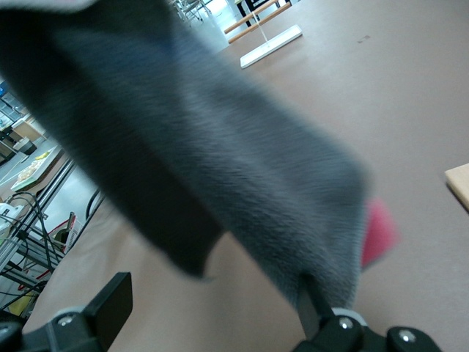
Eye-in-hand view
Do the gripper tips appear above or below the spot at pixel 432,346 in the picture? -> Above.
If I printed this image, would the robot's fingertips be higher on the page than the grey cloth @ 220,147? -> No.
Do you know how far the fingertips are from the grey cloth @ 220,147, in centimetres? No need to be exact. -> 8 cm.
